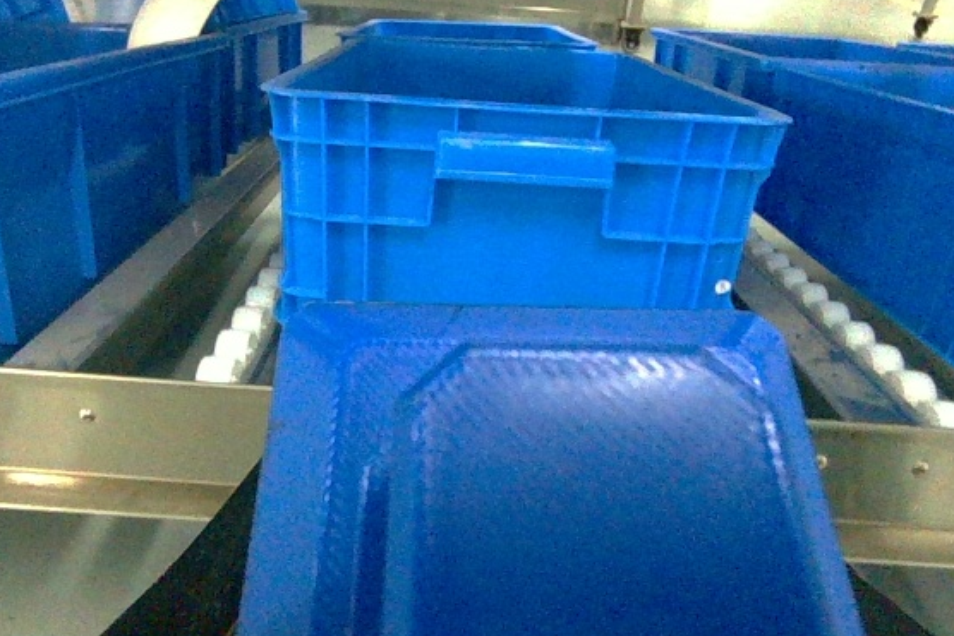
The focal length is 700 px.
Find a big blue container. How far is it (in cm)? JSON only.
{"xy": [457, 174], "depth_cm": 39.6}
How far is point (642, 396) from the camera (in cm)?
7.6
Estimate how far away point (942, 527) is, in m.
0.404
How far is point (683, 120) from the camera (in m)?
0.390
